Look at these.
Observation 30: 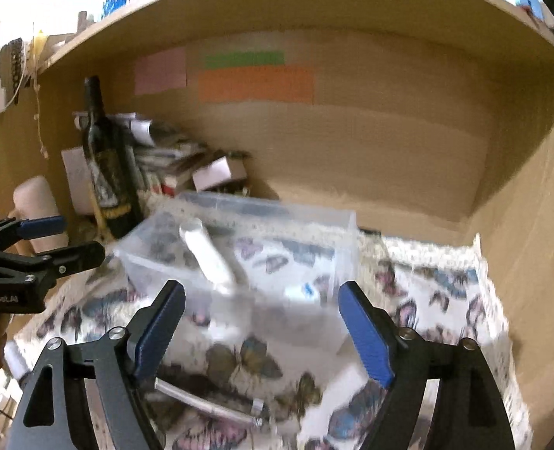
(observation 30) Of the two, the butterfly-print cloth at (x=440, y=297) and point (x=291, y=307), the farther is the butterfly-print cloth at (x=440, y=297).
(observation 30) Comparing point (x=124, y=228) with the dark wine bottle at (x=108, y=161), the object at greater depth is point (x=124, y=228).
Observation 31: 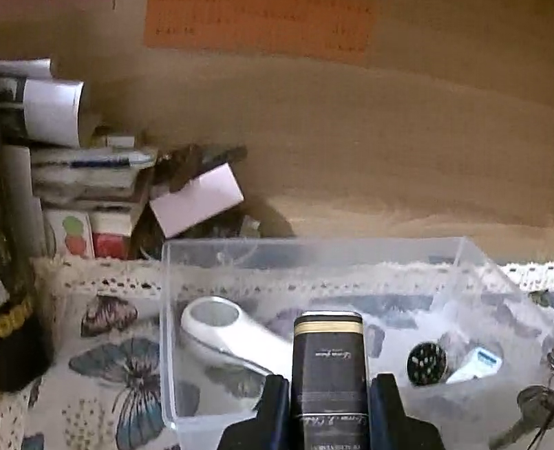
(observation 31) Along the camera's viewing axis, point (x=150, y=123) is 37 centimetres out.
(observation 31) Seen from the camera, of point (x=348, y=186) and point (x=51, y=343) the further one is point (x=348, y=186).
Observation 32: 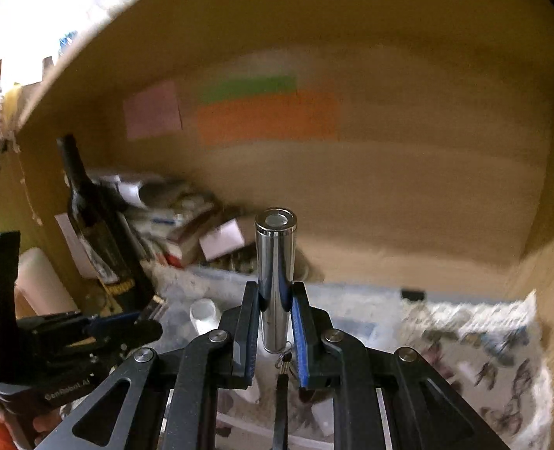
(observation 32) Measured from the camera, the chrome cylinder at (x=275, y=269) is 10 centimetres away.
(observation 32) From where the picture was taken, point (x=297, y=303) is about 10 centimetres away.
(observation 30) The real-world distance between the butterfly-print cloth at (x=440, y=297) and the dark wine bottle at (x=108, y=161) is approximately 52 centimetres.
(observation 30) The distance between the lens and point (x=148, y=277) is 23 centimetres.
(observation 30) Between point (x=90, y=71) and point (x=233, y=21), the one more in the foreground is point (x=233, y=21).
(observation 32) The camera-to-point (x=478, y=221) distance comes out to 24 centimetres.
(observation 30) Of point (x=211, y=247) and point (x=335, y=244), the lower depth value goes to point (x=211, y=247).
